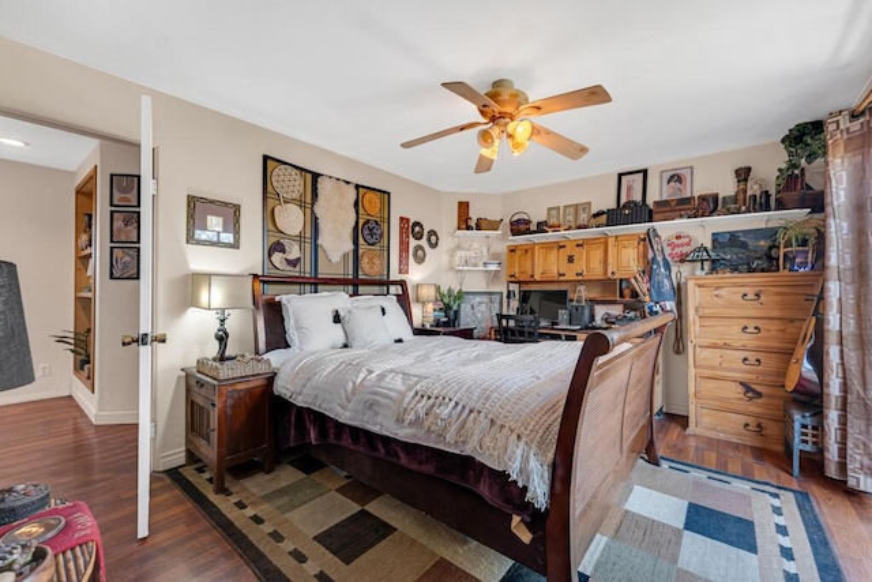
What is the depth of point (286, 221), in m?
3.280
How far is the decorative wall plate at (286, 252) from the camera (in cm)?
327.5
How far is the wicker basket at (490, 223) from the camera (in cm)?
494.9
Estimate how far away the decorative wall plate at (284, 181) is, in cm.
326.0
